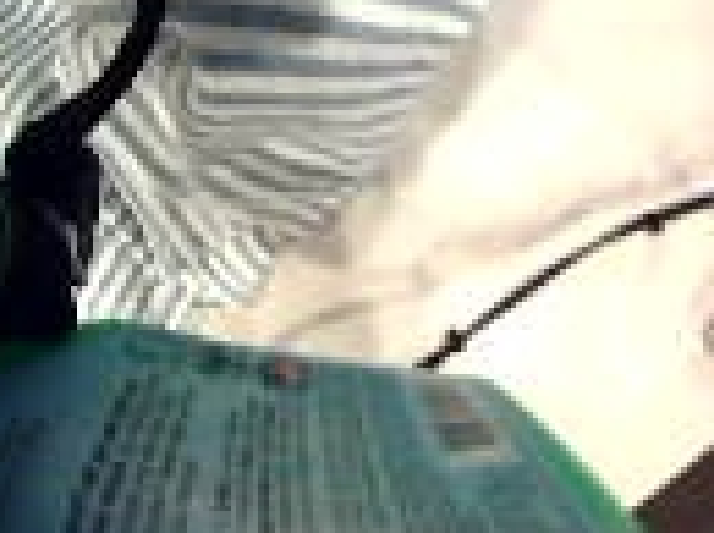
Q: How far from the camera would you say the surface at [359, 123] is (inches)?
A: 6.9 inches
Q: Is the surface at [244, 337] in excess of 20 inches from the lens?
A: no
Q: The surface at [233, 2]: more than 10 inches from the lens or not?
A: no
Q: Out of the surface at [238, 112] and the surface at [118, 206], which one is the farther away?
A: the surface at [118, 206]
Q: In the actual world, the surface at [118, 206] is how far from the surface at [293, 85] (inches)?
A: 4.6 inches
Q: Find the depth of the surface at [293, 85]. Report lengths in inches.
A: 6.0 inches
